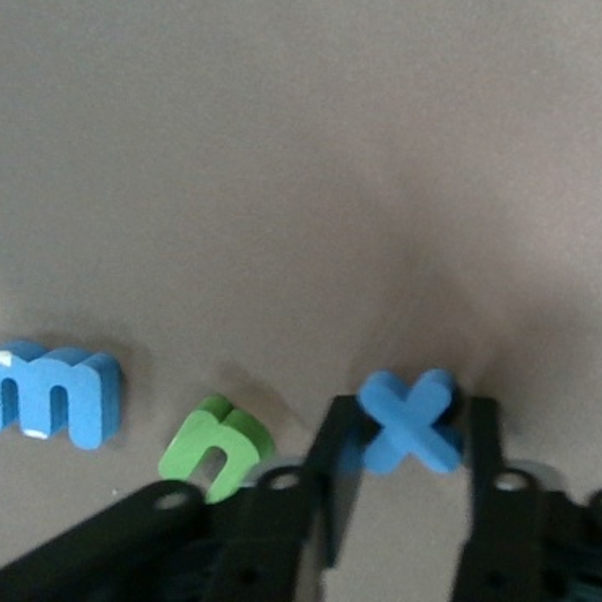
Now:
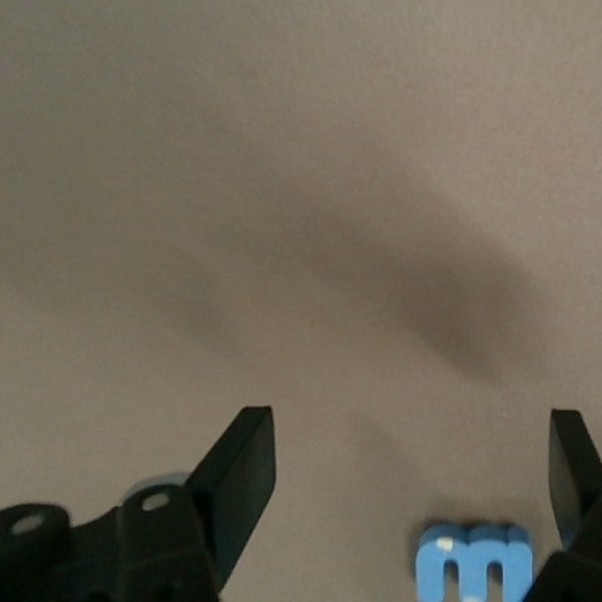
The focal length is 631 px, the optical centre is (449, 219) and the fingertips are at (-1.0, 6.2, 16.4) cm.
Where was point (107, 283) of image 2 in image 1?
out of view
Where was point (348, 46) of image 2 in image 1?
out of view
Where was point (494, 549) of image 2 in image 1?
[57, 370]
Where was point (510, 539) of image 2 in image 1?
[78, 361]
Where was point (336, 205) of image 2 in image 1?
out of view
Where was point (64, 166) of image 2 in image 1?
out of view
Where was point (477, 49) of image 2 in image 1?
out of view
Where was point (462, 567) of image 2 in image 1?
[22, 389]
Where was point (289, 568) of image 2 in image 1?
out of view
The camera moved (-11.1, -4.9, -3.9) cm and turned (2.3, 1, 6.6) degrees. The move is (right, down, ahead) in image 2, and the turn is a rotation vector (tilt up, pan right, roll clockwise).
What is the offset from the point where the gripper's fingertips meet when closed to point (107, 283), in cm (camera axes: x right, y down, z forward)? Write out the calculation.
In image 1: out of view, so can't triangulate
Depth ≈ 19.6 cm
Right of the camera = (x − centre x) × depth ÷ focal length = (107 − 449) × 19.6 ÷ 631 = -10.6 cm
Down from the camera = (y − centre y) × depth ÷ focal length = (283 − 219) × 19.6 ÷ 631 = 2.0 cm
From the fingertips = (right, down, depth) − fingertips = (-10.6, 2.0, 19.6) − (-1.0, 6.2, 16.4) = (-9.6, -4.2, 3.2) cm
Between the fingers? no
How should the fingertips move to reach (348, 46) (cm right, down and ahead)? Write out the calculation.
In image 1: out of view, so can't triangulate
Depth ≈ 17.9 cm
Right of the camera = (x − centre x) × depth ÷ focal length = (348 − 449) × 17.9 ÷ 631 = -2.9 cm
Down from the camera = (y − centre y) × depth ÷ focal length = (46 − 219) × 17.9 ÷ 631 = -4.9 cm
From the fingertips = (right, down, depth) − fingertips = (-2.9, -4.9, 17.9) − (-1.0, 6.2, 16.4) = (-1.9, -11.1, 1.5) cm
Between the fingers? no
